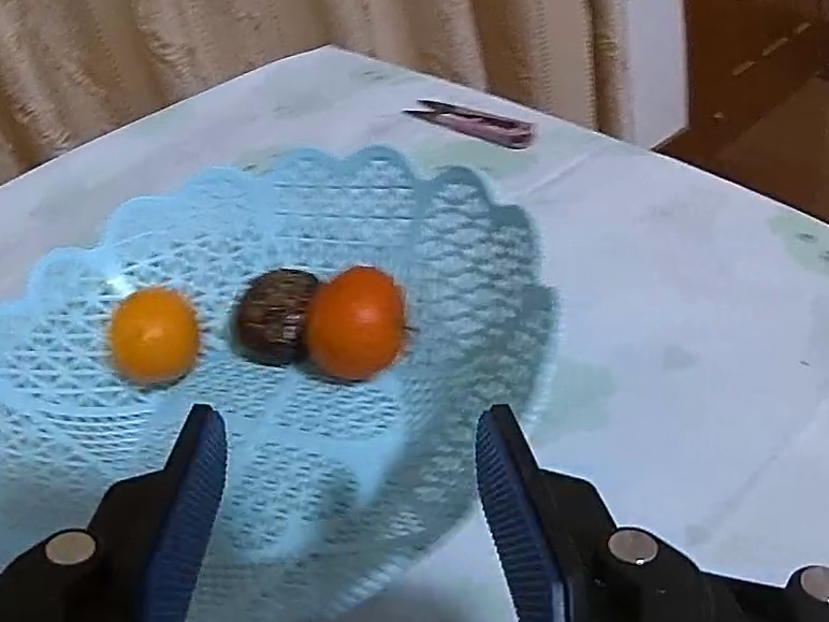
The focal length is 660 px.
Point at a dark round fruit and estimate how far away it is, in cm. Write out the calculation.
Position in the image: (272, 306)
Opposite edges: (262, 362), (283, 268)
Span in the image = √((283 - 262)² + (362 - 268)²) = 96 px
True span ≈ 3.7 cm
Depth = focal length · true span / span in the image = 660 · 3.7 / 96 = 25.4 cm
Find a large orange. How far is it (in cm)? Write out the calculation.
Position in the image: (354, 326)
Opposite edges: (355, 266), (355, 380)
Span in the image = 380 - 266 = 114 px
True span ≈ 3.9 cm
Depth = focal length · true span / span in the image = 660 · 3.9 / 114 = 22.6 cm
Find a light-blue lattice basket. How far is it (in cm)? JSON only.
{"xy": [343, 481], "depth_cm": 20.4}
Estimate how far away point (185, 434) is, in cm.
10.6
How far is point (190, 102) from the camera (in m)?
0.511
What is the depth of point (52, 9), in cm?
66.0
